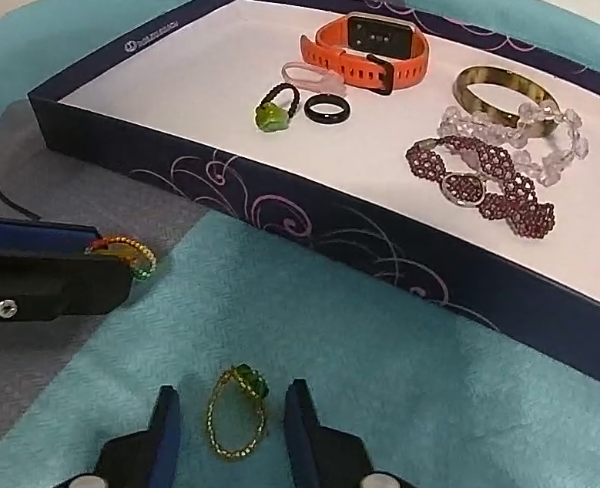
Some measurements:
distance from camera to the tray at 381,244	14 cm
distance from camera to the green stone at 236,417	12 cm
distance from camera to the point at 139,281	16 cm
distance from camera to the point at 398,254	14 cm
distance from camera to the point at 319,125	22 cm
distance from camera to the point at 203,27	29 cm
